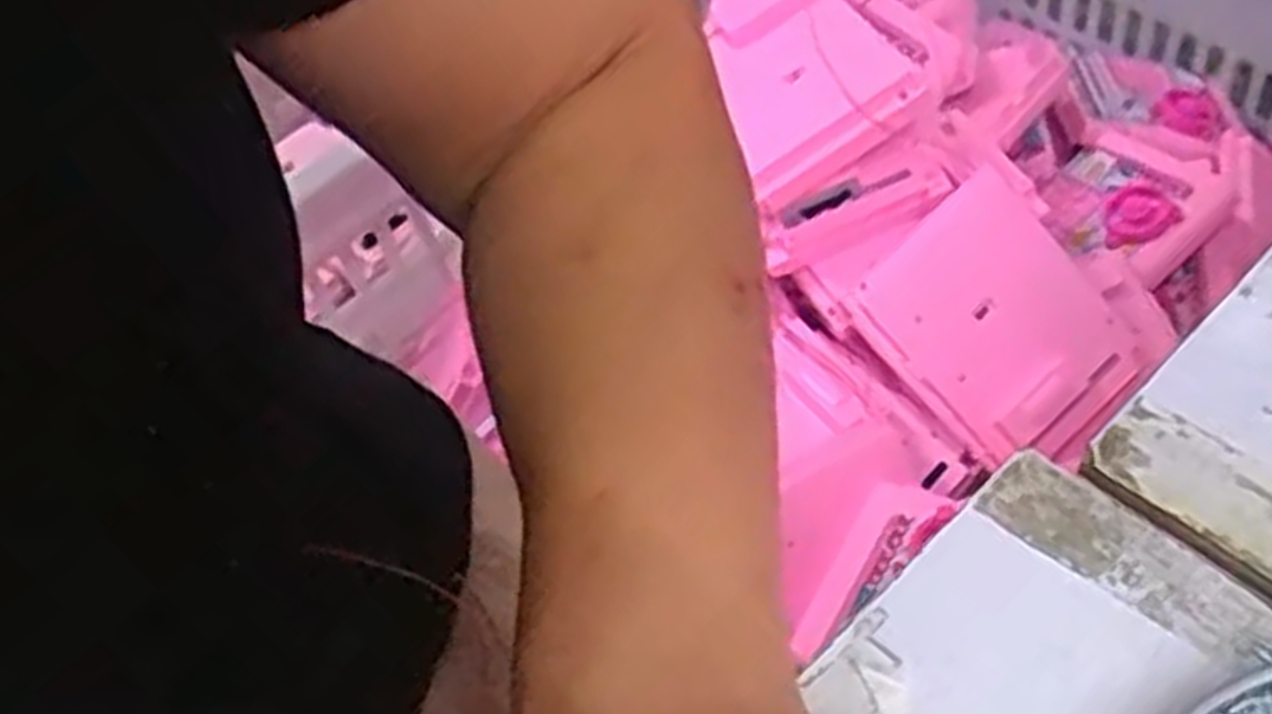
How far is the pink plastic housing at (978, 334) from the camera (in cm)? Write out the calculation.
Opposite edges: (907, 230), (1093, 433)
True size ~ 17.1 cm
Size in the image = sqrt((1093 - 907)**2 + (433 - 230)**2) = 275 px
Focal length ~ 1260 px
Depth = focal length * true size / size in the image = 1260 * 17.1 / 275 = 78.3 cm
